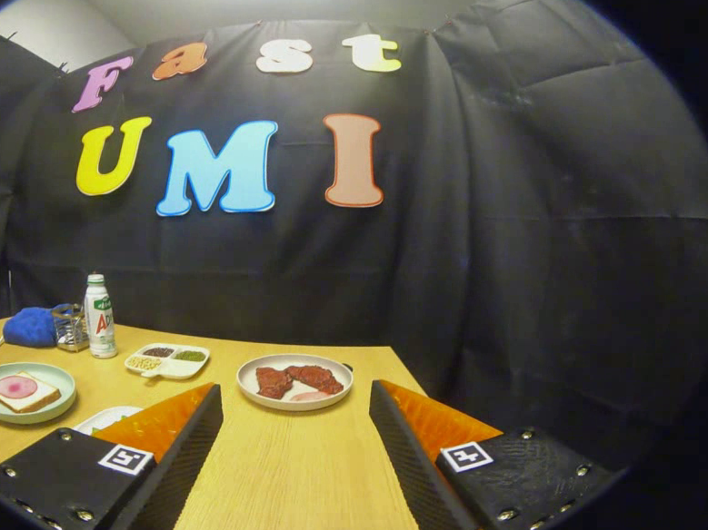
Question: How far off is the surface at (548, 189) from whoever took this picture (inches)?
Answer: 21 inches

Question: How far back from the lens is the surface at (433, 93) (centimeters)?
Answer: 55 centimeters

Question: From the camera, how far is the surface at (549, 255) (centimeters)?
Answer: 59 centimeters

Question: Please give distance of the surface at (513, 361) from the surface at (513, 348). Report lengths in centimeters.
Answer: 4 centimeters

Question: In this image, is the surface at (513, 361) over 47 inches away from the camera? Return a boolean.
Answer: false

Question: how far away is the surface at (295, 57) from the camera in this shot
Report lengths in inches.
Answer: 23 inches

